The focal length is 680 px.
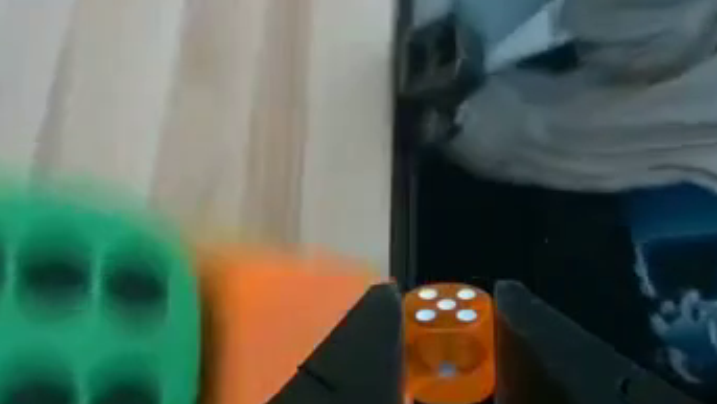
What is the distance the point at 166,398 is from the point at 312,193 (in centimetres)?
18.8

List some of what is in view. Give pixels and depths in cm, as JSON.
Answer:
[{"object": "orange-red die", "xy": [450, 350], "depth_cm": 9.7}, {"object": "big green die", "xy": [5, 354], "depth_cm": 15.4}]

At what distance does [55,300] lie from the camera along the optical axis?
0.537 ft

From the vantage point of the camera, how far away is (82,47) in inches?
11.19

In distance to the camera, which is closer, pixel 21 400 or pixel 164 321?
pixel 21 400

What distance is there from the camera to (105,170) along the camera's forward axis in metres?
0.276

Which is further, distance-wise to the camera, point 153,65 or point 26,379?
point 153,65

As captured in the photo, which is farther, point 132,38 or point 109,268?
point 132,38

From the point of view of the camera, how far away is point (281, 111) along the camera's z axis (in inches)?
13.82

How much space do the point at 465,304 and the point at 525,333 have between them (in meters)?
0.017

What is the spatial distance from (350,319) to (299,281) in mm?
136

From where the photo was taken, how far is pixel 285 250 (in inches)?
12.88

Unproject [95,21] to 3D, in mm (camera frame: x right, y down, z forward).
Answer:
(-112, -77, 291)

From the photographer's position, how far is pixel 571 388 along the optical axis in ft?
0.227

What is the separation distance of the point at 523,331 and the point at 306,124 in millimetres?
287

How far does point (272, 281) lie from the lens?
0.219 meters

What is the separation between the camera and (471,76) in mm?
390

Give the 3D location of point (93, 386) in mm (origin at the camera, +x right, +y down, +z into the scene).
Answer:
(-62, 43, 161)
